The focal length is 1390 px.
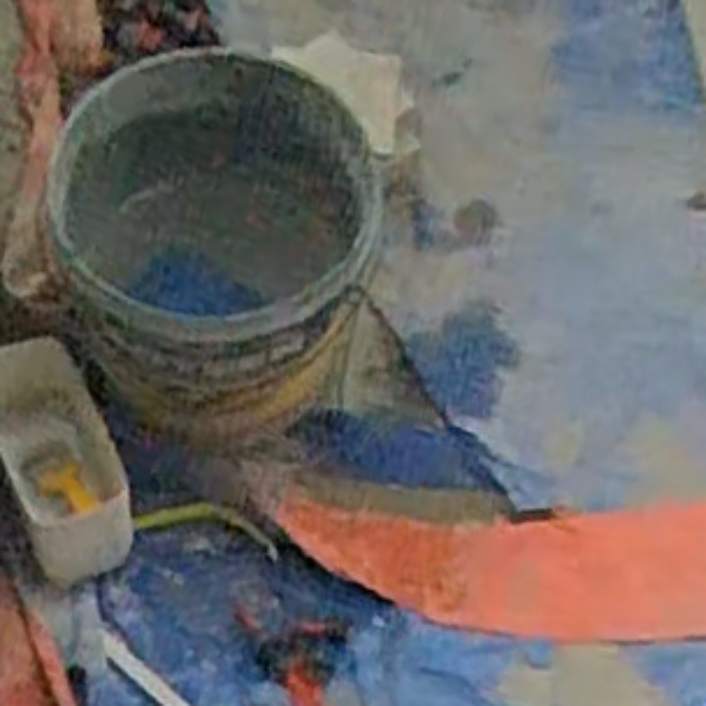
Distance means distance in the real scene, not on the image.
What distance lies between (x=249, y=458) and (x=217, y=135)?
34.6cm

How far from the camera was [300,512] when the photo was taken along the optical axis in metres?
1.52

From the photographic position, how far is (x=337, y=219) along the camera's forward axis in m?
1.54

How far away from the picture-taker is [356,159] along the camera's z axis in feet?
4.81

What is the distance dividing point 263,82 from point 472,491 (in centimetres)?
53.5

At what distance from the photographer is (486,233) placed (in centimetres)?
174.2

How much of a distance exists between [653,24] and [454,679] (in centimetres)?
103.7

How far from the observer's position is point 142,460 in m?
1.45

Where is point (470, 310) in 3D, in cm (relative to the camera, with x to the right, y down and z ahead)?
(13.8, -5.0, 169.3)

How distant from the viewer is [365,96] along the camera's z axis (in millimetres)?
1607

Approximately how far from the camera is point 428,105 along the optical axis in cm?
169.2

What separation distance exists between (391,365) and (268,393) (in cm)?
18.2

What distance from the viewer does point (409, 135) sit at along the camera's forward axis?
1.71m

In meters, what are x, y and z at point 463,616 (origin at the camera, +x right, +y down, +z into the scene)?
(0.115, 0.279, 1.474)

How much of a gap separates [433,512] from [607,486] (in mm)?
220

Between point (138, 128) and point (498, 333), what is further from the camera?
point (498, 333)

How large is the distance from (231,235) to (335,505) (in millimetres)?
320

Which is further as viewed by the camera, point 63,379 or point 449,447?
point 449,447

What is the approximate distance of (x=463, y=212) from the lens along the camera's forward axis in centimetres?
173.9

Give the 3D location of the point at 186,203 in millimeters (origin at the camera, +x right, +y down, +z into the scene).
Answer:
(-179, -160, 1490)

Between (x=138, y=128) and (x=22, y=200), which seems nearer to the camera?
(x=138, y=128)
